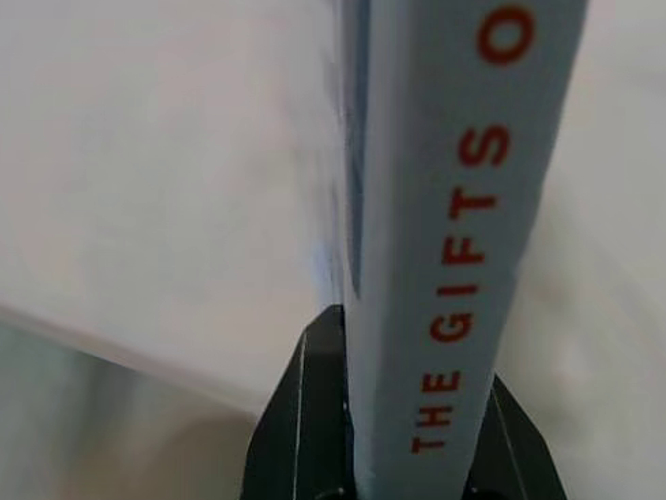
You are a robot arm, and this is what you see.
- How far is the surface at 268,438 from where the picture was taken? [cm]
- 6.8 centimetres
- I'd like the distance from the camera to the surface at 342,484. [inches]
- 2.5 inches
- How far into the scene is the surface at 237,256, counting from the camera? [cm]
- 26.4 centimetres
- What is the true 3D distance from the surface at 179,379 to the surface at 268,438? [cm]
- 24.5 centimetres
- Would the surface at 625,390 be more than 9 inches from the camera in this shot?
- No
